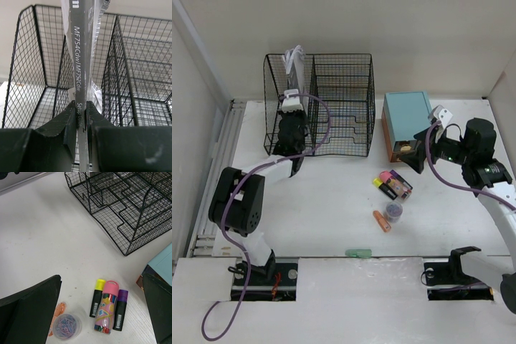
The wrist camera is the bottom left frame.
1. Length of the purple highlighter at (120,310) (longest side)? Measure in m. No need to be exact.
Roughly 0.10 meters
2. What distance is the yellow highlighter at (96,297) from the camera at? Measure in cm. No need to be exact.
Roughly 39 centimeters
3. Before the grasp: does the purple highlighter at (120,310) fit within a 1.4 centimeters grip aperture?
No
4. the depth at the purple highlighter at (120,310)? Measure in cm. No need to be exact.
Roughly 37 centimeters
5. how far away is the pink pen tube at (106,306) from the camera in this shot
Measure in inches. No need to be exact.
Roughly 14 inches
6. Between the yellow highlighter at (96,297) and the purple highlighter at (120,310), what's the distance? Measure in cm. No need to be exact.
Roughly 7 centimeters
